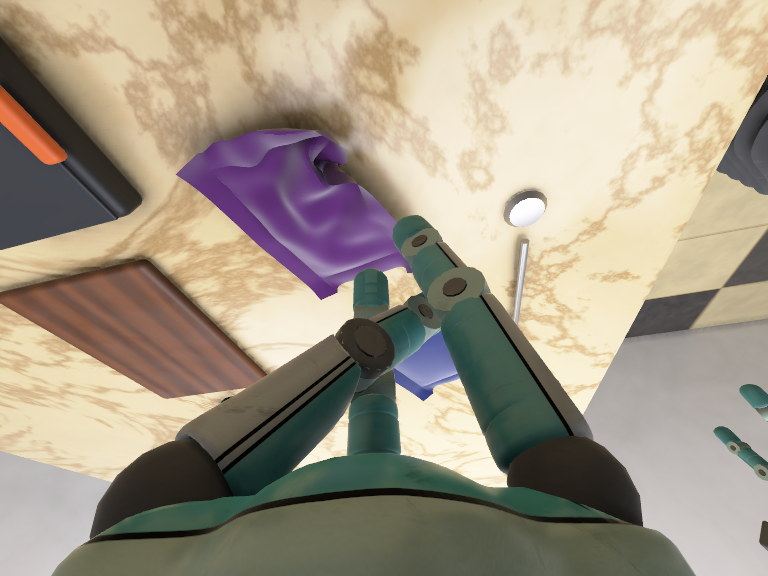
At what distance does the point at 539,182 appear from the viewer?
25.2cm

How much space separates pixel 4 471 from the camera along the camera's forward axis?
3.452 ft

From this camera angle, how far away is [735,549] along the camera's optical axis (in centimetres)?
109.9

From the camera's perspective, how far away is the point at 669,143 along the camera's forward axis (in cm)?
23.1

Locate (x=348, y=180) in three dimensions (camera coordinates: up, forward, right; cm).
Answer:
(7.9, 21.8, -2.6)

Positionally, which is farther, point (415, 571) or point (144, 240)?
point (144, 240)

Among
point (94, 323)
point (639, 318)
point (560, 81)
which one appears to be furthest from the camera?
point (639, 318)

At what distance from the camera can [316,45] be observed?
0.187m

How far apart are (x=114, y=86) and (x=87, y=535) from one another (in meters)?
1.897

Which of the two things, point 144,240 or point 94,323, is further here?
point 94,323

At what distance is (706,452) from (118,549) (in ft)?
6.731

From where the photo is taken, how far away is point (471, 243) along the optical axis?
0.296 metres

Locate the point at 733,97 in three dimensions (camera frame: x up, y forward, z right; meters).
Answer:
(0.135, 0.209, 0.247)

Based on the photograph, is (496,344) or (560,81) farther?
(560,81)

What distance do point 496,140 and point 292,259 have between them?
21.1cm

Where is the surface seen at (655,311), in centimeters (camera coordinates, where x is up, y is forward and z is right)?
(-12.5, 157.5, 144.5)

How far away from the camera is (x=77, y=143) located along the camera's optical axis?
21.0 cm

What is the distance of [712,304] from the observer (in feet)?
5.051

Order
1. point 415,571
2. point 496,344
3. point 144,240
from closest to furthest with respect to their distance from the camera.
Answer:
point 415,571
point 496,344
point 144,240

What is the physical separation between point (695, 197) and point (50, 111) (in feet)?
1.658

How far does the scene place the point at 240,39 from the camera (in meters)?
0.185

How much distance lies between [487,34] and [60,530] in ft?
6.557

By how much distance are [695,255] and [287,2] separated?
72.05 inches
